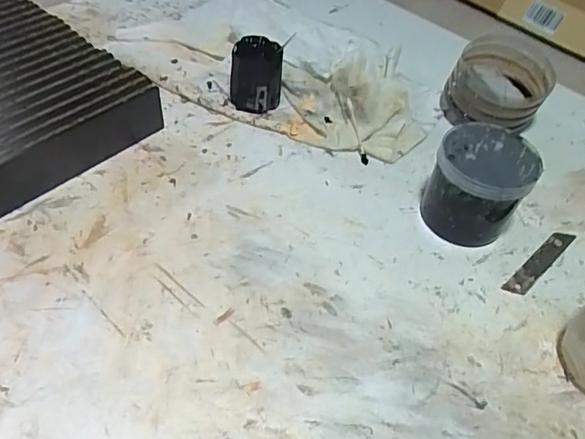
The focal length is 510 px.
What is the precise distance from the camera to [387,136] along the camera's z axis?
1.791ft

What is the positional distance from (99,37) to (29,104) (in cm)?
20.9

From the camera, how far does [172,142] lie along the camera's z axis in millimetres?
525

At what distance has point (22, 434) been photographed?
32.8cm

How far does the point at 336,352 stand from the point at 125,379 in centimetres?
15.3

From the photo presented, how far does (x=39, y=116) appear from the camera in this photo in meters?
0.458

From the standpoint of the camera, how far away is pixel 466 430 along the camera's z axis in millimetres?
351

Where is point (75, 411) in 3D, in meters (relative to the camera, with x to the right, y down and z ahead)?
(-0.145, 0.128, 0.339)

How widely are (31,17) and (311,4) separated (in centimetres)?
37.2

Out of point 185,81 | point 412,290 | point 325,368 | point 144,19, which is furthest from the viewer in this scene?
point 144,19

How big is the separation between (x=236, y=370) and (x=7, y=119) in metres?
0.308

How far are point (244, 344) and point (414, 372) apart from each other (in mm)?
128

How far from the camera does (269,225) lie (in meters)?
0.459

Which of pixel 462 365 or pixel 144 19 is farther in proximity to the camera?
pixel 144 19

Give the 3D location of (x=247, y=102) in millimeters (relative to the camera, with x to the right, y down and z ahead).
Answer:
(-49, -126, 549)

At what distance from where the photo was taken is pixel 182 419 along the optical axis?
34.0 cm

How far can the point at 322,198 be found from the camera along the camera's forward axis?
1.604 feet

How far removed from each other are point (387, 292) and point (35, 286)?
0.283m

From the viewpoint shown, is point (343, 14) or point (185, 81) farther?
point (343, 14)

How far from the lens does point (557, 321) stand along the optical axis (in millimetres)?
416

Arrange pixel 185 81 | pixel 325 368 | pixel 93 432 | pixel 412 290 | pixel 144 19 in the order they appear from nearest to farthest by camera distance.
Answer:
pixel 93 432
pixel 325 368
pixel 412 290
pixel 185 81
pixel 144 19

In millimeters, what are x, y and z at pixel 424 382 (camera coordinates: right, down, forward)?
(97, 120, 372)

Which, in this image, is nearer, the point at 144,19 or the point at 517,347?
the point at 517,347
